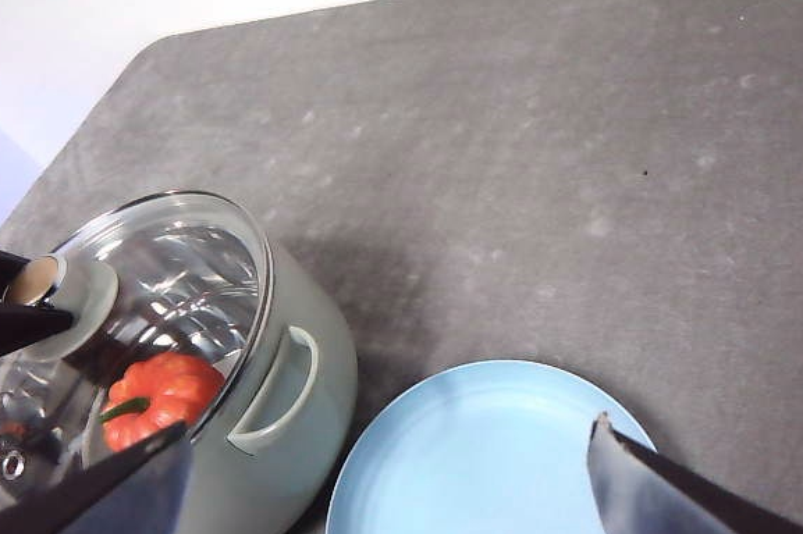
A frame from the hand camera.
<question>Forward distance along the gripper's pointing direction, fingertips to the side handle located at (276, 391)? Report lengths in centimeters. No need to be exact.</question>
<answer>19</answer>
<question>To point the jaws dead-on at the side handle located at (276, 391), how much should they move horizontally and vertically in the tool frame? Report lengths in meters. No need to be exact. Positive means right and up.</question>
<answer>[-0.06, -0.09]</answer>
